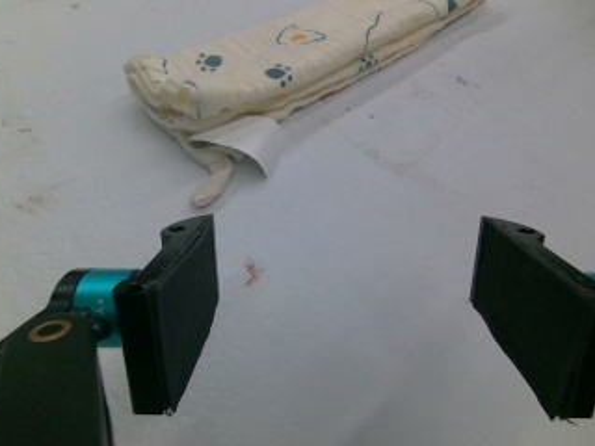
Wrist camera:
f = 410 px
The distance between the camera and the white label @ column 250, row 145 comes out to 8 inches.
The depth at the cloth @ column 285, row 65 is 8 inches.
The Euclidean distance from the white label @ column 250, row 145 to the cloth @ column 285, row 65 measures 2 inches.
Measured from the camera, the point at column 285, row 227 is 7 inches away.
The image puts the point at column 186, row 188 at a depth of 8 inches.
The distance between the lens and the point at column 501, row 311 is 4 inches.
